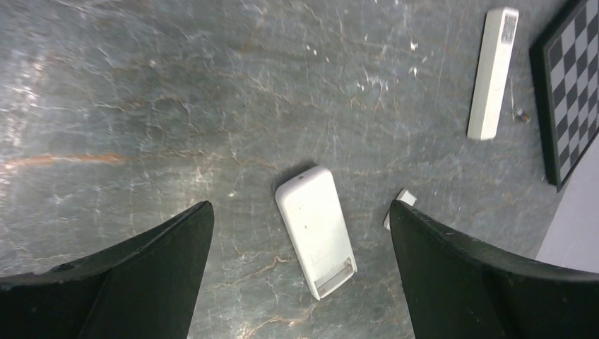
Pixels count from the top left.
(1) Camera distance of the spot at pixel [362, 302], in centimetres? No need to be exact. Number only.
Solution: 37
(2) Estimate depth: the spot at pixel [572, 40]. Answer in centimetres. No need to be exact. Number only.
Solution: 44
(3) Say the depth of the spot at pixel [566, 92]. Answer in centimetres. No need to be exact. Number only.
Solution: 47
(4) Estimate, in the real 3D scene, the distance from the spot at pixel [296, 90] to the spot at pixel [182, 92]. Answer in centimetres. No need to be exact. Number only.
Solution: 9
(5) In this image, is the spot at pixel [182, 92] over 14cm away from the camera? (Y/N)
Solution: Y.
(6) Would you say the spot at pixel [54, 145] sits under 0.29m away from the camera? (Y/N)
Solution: Y.
